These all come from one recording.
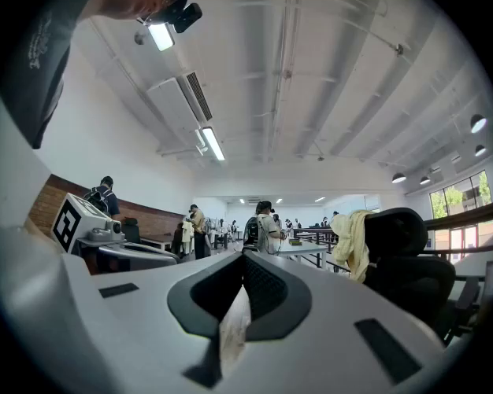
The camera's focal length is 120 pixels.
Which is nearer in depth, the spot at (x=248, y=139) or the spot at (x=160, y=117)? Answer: Looks like the spot at (x=160, y=117).
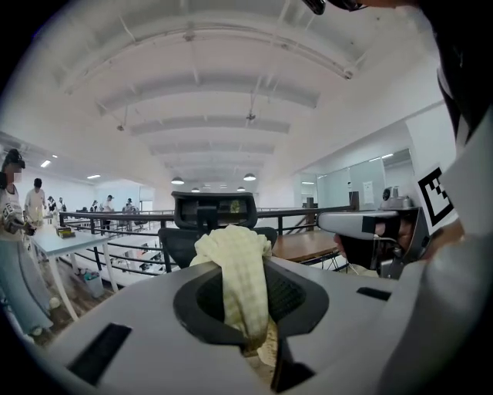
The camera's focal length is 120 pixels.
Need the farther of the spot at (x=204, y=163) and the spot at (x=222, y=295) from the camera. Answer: It's the spot at (x=204, y=163).
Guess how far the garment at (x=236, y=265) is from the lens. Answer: 9 centimeters.
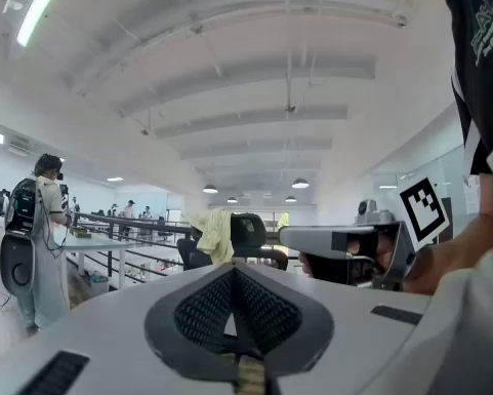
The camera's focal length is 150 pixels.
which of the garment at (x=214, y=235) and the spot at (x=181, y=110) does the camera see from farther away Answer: The spot at (x=181, y=110) lies farther out.
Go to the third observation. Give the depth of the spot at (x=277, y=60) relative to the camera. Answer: 208 centimeters.
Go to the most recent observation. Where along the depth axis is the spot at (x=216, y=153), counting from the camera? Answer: Its depth is about 493 centimeters.
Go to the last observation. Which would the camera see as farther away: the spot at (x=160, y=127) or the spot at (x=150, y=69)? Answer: The spot at (x=160, y=127) is deeper.
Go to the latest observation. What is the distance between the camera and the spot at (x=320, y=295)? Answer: Close to 7 centimeters.
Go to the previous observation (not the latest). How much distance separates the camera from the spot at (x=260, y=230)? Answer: Around 46 centimeters.
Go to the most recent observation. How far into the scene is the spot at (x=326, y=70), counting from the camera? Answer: Roughly 210 centimeters from the viewpoint.
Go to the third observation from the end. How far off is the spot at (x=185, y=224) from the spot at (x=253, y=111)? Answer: Just about 306 centimeters.
